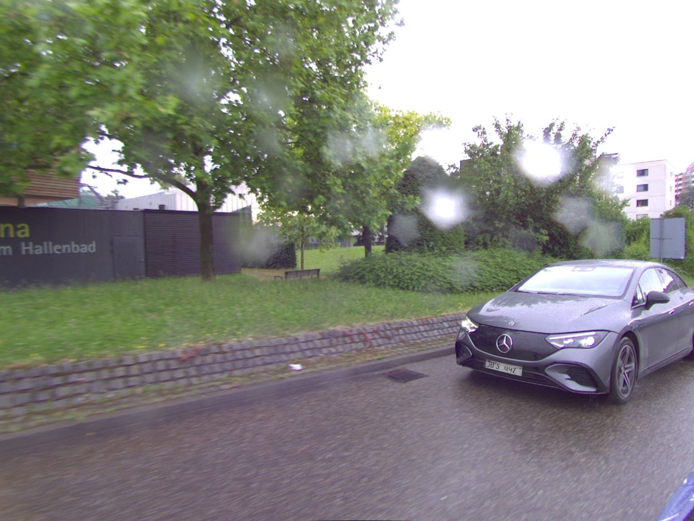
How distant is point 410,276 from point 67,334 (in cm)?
699

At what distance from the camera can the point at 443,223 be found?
1135 centimetres

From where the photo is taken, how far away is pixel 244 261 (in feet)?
99.8

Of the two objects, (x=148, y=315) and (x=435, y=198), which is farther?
(x=435, y=198)

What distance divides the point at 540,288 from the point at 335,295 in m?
3.94

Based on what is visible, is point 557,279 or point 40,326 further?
point 557,279

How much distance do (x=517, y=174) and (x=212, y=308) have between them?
37.0 ft

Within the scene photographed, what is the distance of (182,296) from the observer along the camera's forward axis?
7.22 metres

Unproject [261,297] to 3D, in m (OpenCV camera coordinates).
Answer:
(-1.43, 0.59, 7.33)

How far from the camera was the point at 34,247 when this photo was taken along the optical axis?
17472 mm

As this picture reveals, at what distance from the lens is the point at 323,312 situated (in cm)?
684

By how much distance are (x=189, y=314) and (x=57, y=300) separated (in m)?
2.08

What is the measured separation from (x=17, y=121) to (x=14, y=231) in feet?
42.2

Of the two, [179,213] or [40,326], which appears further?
[179,213]

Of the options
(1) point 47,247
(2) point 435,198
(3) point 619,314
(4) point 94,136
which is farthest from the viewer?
(1) point 47,247

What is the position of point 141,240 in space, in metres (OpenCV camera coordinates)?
(-9.61, -0.91, 20.55)

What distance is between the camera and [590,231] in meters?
14.8

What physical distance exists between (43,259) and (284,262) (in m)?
12.9

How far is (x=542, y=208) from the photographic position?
14.3 meters

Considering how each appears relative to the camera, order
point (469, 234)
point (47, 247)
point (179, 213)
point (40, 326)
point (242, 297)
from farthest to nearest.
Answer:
point (179, 213), point (47, 247), point (469, 234), point (242, 297), point (40, 326)

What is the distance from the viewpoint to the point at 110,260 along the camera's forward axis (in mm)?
19577

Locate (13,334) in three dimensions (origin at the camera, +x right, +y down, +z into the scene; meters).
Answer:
(-3.60, 0.77, 4.81)

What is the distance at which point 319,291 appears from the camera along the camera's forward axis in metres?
9.03
